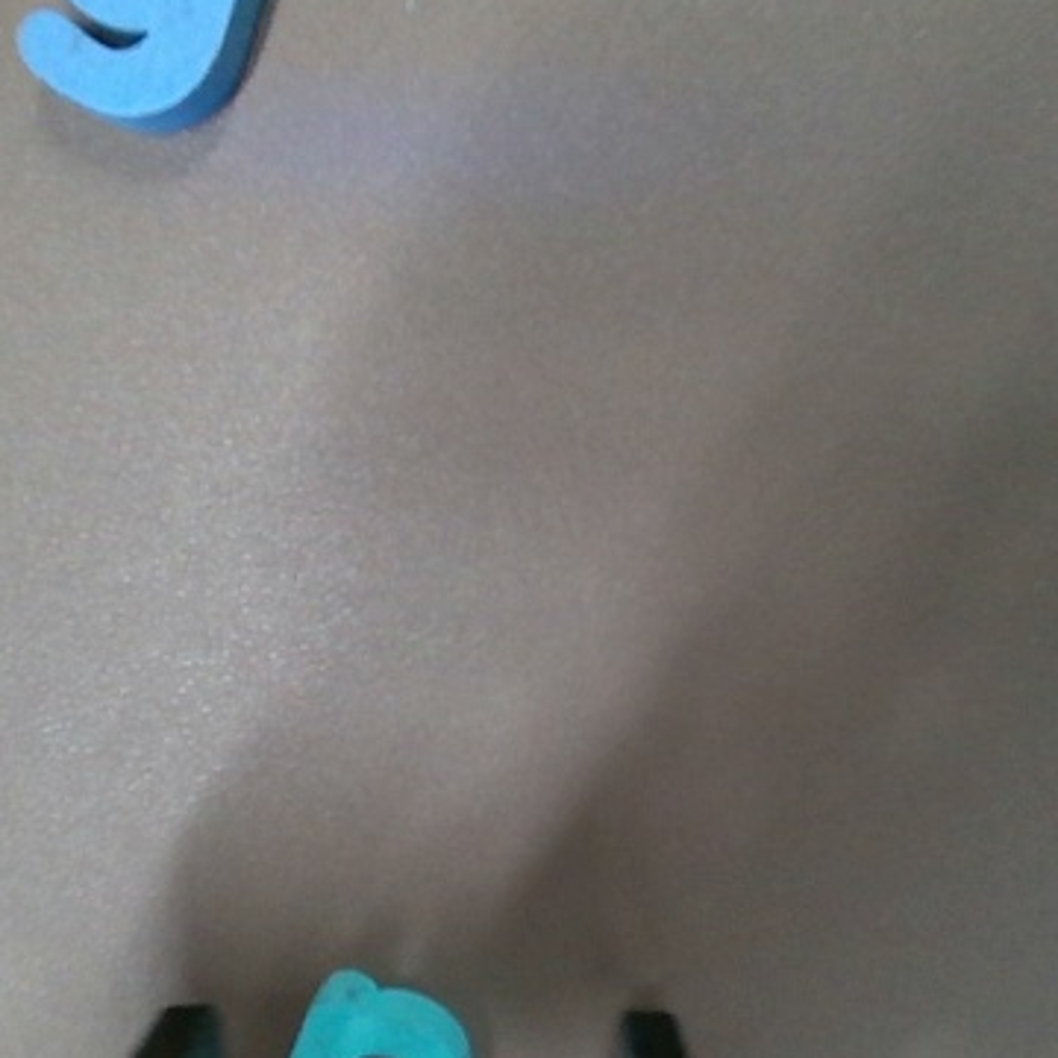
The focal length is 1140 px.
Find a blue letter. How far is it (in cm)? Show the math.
Pixel: (160, 19)
Opposite edges: (16, 39), (257, 39)
Size in the image = 257 - 16 = 241 px
Real size ≈ 2.8 cm
Depth = focal length * real size / size in the image = 1140 * 2.8 / 241 = 13.2 cm
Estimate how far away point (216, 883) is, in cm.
15.6
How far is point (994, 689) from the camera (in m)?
0.143
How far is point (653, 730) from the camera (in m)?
0.147
